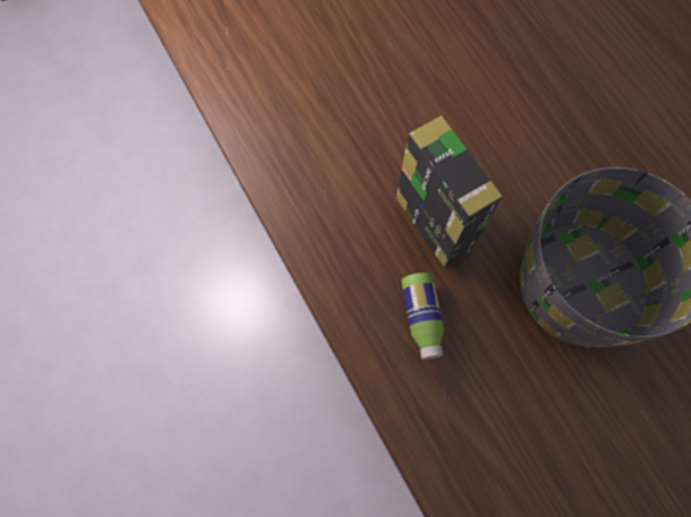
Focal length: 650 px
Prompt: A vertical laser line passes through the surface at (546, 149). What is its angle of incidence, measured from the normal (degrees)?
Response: 0 deg.

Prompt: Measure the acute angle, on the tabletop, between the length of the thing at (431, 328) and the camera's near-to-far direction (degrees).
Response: 9 deg.

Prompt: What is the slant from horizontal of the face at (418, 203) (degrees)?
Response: 90 deg.

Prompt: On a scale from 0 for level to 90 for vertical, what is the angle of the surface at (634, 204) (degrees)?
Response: 84 deg.

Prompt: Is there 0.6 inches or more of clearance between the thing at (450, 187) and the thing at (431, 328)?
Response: Yes.

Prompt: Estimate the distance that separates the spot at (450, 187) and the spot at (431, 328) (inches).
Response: 8.5 inches.

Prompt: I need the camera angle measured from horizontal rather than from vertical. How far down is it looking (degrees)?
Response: 72 deg.

